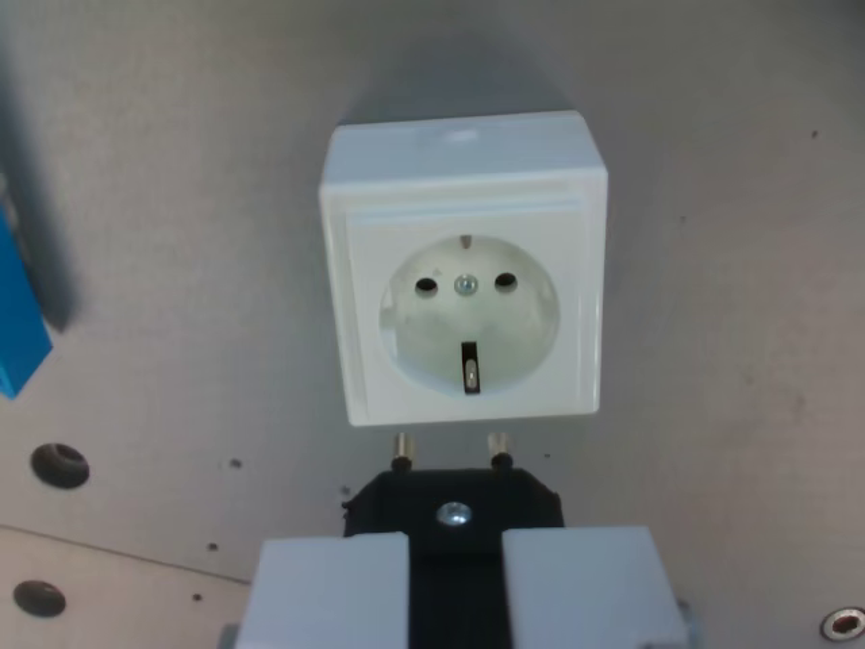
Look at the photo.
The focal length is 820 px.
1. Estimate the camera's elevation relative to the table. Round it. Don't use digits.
Twenty-one centimetres.
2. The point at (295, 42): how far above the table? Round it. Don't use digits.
Zero centimetres.
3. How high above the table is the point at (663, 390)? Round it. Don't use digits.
Zero centimetres.
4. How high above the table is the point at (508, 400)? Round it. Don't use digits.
Five centimetres.
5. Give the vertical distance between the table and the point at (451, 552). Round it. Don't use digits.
Thirteen centimetres.
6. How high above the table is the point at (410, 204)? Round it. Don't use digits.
Five centimetres.
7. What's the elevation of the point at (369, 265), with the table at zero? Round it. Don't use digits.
Five centimetres.
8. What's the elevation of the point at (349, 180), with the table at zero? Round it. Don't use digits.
Four centimetres.
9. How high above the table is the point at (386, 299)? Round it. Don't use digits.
Five centimetres.
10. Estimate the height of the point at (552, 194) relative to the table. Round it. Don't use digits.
Five centimetres.
